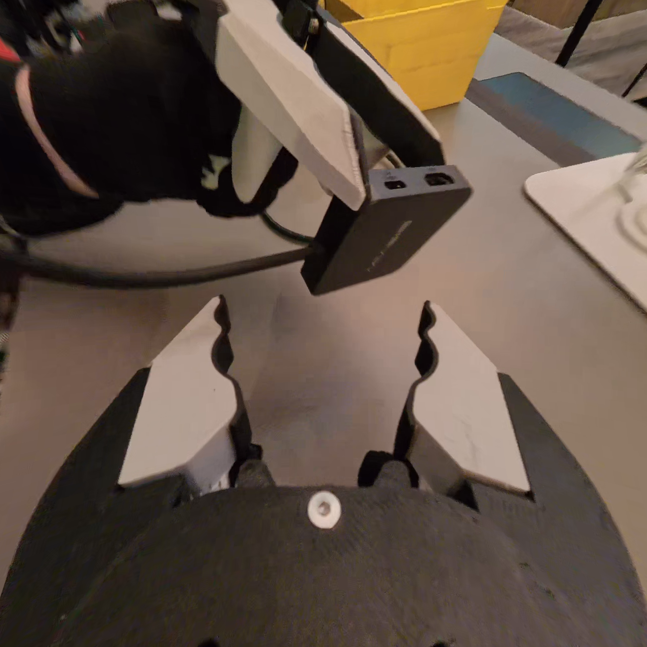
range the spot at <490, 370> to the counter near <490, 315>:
16.1 cm
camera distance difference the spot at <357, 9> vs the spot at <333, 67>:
28.0 cm
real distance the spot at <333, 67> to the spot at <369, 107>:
2.4 cm
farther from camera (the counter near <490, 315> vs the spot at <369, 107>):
the counter near <490, 315>
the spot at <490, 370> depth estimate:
8.7 cm
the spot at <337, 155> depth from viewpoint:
7.9 cm
